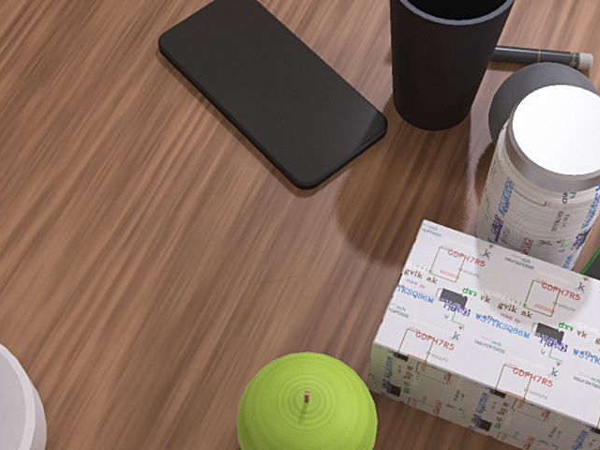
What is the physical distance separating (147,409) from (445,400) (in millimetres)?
161

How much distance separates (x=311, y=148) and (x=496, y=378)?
7.93 inches

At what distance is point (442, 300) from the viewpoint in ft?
1.77

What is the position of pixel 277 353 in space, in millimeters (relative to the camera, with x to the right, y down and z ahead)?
(-13, 72, 595)

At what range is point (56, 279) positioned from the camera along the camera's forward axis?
61.8 cm

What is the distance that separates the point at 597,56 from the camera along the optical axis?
698mm

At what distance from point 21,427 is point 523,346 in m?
0.26

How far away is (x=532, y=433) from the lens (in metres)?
0.54

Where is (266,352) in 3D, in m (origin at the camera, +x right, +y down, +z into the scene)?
(-0.019, 0.071, 0.596)

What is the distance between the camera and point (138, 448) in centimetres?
56.9

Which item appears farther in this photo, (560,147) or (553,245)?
(553,245)

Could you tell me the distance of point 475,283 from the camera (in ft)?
1.79

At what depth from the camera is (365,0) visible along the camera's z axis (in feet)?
2.37

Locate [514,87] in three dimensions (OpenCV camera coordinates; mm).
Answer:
(123, -79, 614)

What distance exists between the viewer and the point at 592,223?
55.6 cm

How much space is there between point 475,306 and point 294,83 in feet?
0.70

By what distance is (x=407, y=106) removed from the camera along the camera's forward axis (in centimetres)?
65.6

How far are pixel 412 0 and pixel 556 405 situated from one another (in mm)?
258

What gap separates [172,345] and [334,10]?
0.859 ft
